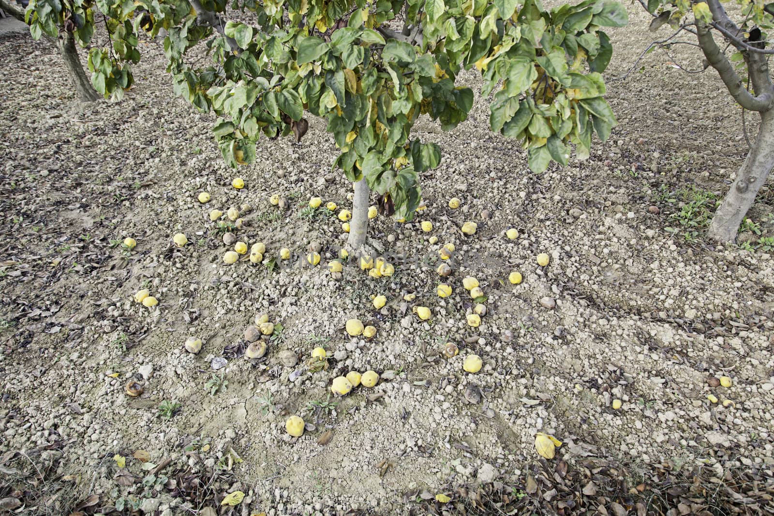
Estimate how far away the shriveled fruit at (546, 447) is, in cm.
259.6
